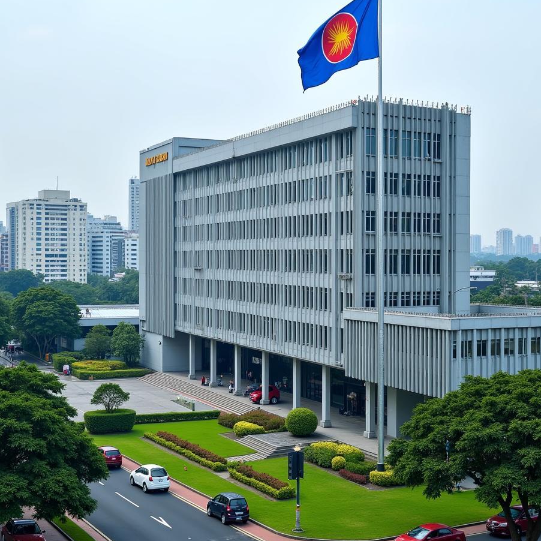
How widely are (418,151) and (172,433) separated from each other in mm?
32352

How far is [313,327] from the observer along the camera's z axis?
73.3 meters

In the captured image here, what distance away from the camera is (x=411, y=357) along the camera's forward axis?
190 feet

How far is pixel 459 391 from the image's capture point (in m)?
41.8

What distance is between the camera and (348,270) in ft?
224

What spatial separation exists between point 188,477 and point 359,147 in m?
29.5

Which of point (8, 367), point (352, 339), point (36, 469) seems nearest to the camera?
point (36, 469)

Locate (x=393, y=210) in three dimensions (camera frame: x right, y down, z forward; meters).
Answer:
(10.32, -5.00, 67.29)

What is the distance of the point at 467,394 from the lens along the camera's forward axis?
133ft

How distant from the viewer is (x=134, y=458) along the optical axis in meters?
61.6

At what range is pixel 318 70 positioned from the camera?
159 feet

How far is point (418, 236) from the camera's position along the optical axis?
2698 inches

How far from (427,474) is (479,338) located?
64.6 feet

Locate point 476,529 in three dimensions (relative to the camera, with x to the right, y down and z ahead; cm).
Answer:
(1122, 1412, 4389)

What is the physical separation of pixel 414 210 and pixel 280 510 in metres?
30.9

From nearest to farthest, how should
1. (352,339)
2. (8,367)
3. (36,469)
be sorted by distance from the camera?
(36,469) → (8,367) → (352,339)

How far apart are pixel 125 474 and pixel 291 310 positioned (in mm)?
26457

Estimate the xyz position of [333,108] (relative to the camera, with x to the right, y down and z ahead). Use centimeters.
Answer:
(540, -1391, 6912)

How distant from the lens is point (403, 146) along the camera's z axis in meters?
67.6

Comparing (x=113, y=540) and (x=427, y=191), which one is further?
(x=427, y=191)

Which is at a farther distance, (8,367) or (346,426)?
(346,426)

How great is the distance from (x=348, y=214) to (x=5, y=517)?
133 feet

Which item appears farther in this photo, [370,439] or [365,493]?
[370,439]
